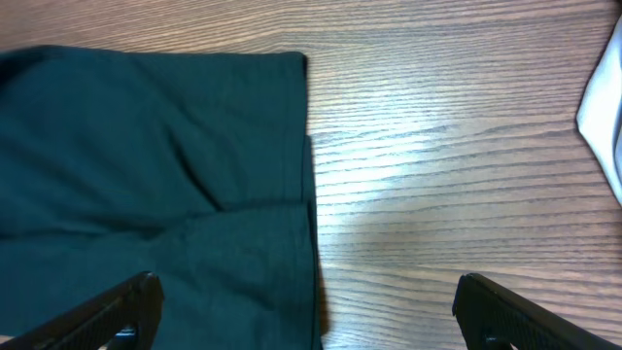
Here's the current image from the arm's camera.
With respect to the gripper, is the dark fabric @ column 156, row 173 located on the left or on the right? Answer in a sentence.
For the dark fabric, it's left.
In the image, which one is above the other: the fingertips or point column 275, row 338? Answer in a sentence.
The fingertips appear above point column 275, row 338 in the image.
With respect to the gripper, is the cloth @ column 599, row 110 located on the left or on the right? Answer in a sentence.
For the cloth @ column 599, row 110, it's right.
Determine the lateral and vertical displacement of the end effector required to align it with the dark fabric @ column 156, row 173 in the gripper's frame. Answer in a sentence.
The gripper should go 16.1 centimetres left and 6.6 centimetres down.
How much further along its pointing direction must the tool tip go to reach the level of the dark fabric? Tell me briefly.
Something like 22.9 centimetres.
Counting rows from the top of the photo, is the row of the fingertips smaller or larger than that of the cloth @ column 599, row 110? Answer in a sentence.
The row number is larger for the fingertips.
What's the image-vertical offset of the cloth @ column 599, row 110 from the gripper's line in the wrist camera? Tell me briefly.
A correction of 1.7 centimetres up.
